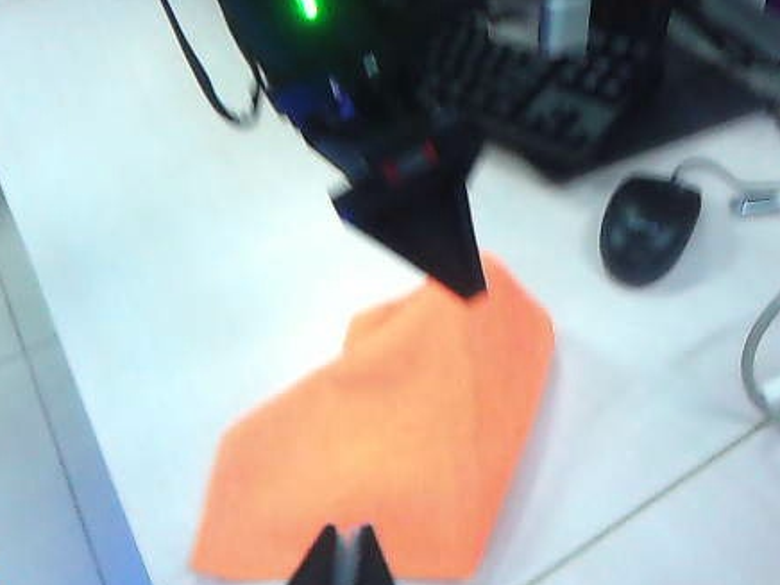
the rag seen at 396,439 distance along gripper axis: 28.6 centimetres.
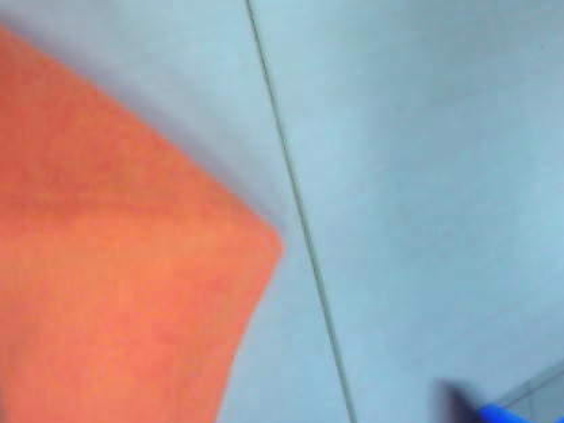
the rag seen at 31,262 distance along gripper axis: 11.6 centimetres.
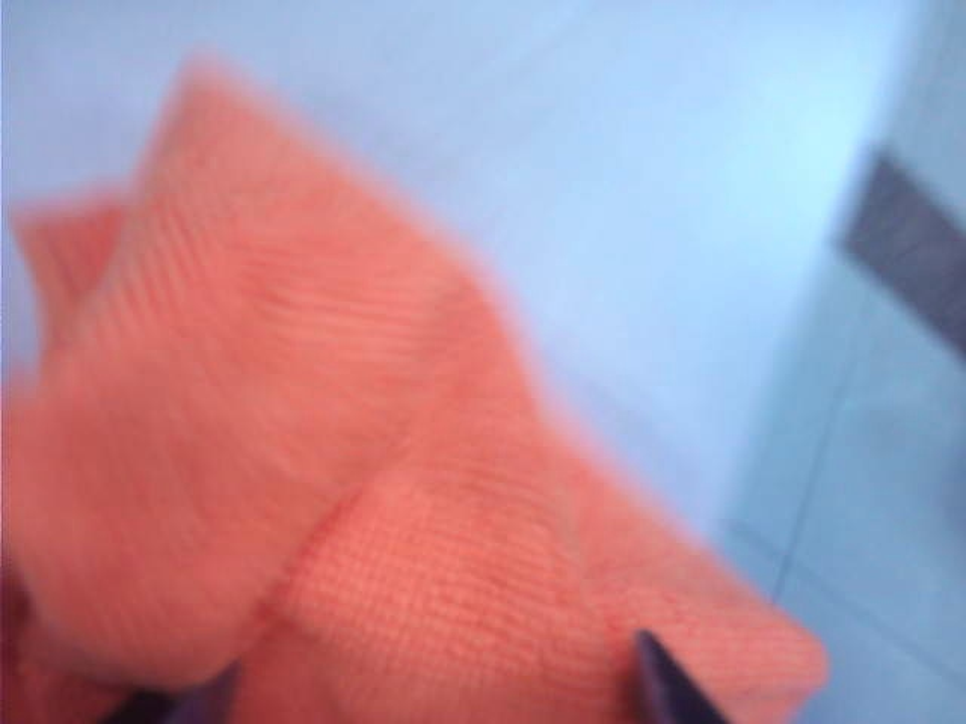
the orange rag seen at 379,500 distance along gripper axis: 1.7 centimetres.
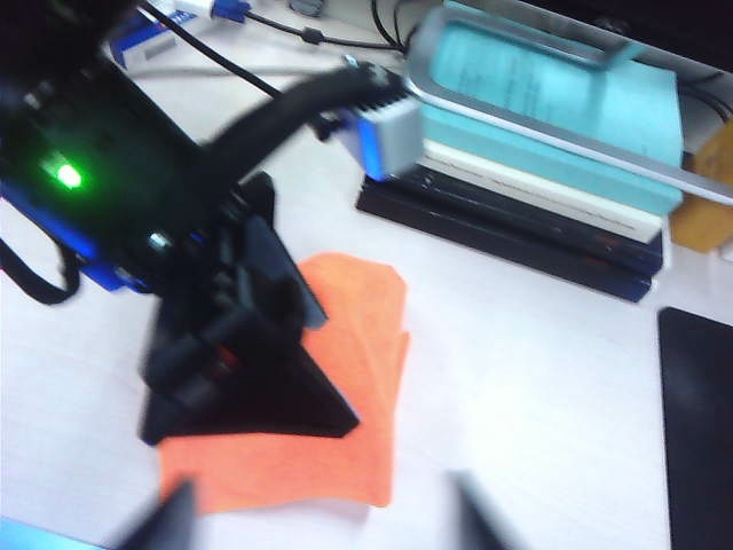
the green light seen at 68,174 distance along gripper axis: 9.0 centimetres.
